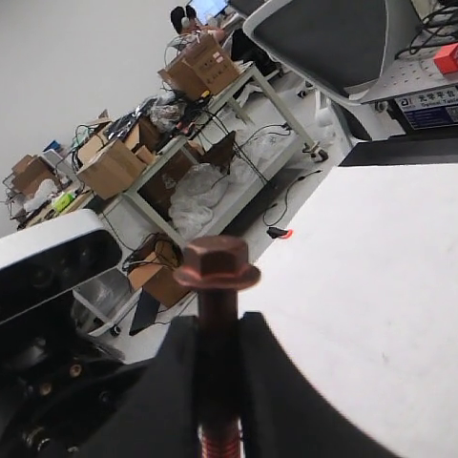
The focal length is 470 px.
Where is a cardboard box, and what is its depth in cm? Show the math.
Position in the image: (202, 69)
Edges: (180, 90), (225, 51)
Span in pixels = sqrt((225 - 180)^2 + (90 - 51)^2) = 60 px
Physical span: about 27.7 cm
Depth = focal length * physical span / span in pixels = 470 * 27.7 / 60 = 217.0 cm
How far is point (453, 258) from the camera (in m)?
0.513
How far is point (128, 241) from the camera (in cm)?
241.3
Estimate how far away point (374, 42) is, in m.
1.110
